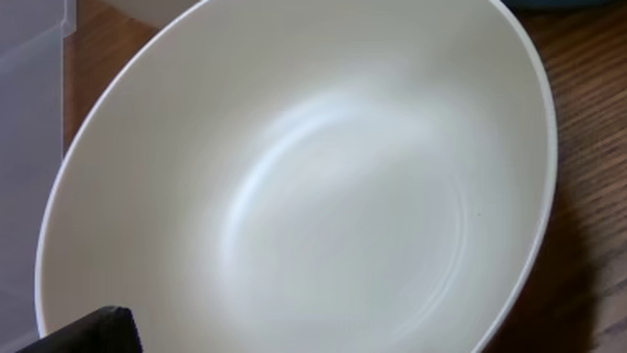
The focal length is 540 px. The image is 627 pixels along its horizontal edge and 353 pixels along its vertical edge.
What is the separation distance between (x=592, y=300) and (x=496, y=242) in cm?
3.5

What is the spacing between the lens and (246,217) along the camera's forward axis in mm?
239

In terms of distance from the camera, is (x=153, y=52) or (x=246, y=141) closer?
(x=153, y=52)

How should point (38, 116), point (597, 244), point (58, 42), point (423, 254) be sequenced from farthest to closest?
point (58, 42)
point (38, 116)
point (423, 254)
point (597, 244)

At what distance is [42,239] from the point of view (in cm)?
19.8

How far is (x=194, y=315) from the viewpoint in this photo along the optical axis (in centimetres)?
22.2

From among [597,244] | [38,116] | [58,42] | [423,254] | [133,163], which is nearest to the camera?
[597,244]

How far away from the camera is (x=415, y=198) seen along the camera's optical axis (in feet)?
0.683

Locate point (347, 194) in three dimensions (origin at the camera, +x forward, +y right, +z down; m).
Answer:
(0.223, 0.015, 0.007)

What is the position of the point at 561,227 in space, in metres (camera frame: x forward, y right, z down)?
(0.178, 0.086, 0.018)

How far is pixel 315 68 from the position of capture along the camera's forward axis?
0.229 meters

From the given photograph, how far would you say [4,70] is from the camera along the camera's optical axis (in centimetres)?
31.6

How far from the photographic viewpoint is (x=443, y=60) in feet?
0.634

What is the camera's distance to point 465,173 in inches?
7.91

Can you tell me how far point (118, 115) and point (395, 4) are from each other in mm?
115

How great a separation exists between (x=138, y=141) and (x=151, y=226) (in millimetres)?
34

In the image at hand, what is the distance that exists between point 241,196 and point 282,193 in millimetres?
19

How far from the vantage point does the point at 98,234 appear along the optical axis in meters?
0.212

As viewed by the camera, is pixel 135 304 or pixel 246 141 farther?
pixel 246 141

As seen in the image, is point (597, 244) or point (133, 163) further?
point (133, 163)

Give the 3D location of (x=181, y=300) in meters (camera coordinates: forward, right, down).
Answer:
(0.223, -0.051, 0.048)

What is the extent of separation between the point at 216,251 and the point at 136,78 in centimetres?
7.7

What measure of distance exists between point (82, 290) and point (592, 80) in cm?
20.2
